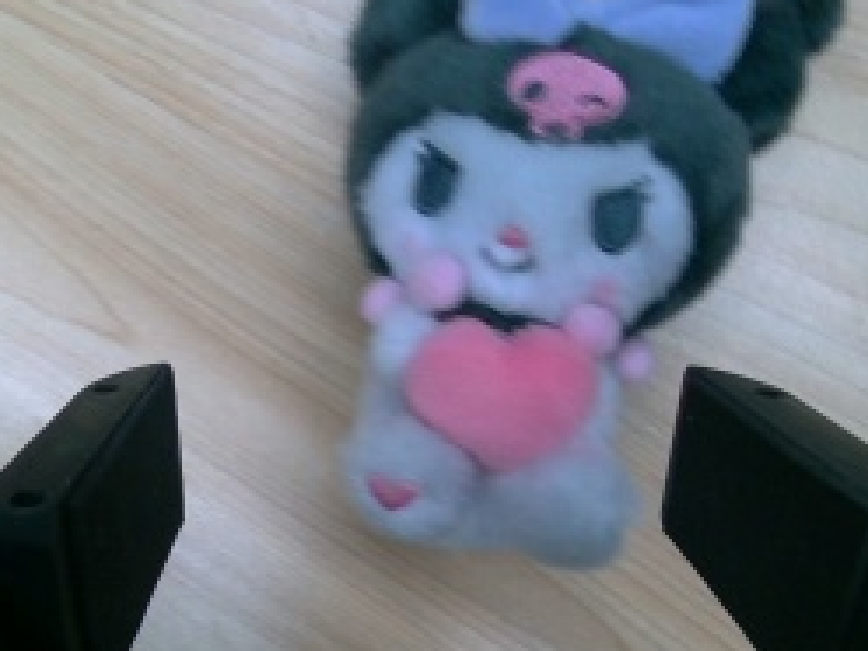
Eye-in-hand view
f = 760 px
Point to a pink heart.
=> (498, 390)
